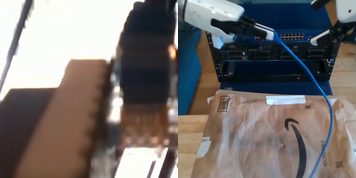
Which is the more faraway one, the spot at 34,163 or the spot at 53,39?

spot at 53,39

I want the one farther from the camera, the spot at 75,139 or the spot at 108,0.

spot at 108,0

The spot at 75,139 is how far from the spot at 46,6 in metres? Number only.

2.94

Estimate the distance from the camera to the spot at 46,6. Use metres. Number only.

2.97

